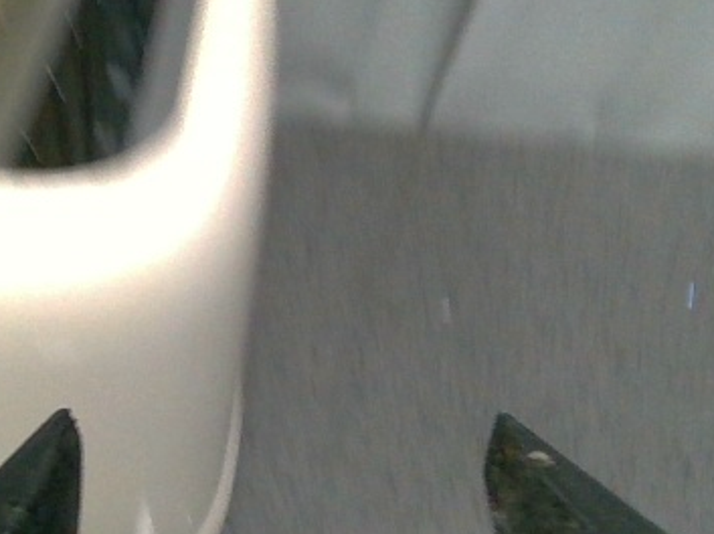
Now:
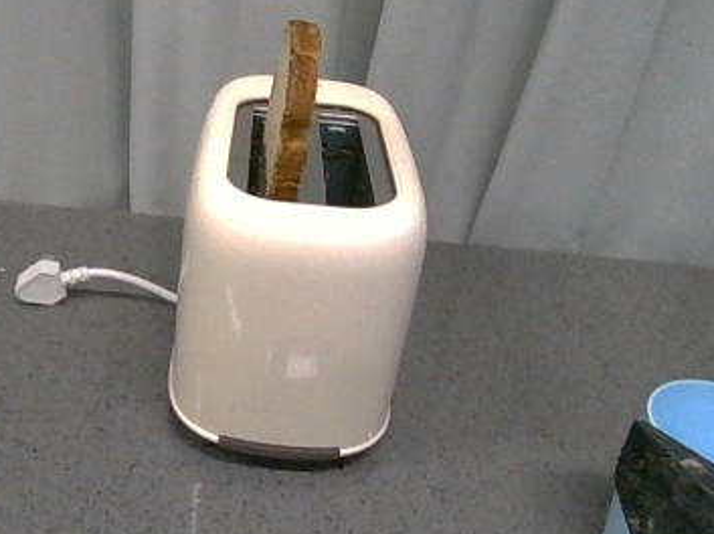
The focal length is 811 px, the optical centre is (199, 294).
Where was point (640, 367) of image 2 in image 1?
[675, 359]
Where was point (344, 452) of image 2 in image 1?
out of view
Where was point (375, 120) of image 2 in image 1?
out of view
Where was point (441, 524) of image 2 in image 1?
out of view
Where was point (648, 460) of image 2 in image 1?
on the gripper
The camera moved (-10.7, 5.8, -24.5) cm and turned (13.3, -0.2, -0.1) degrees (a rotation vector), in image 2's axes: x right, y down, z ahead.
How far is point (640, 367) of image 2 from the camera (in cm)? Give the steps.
Same point in image 1: (675, 359)
Lens distortion: small
Corrected for the turn = (675, 359) rotated by (-13.3, 0.2, 0.1) degrees = (701, 557)
Parallax in y = 557 - 367 = 190 px
Pixels from centre = 557 - 294 = 263 px
Depth = (focal length × move down - pixels from centre × move ahead) / parallax = (811 × 5.8 - 263 × (-24.5)) / 190 = (4703.8 - (-6443.5)) / 190 = 11147.3 / 190 = 58.7 cm
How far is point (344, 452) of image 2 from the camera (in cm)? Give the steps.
Same point in image 1: out of view, so can't triangulate
Depth by eye ≈ 47.2 cm
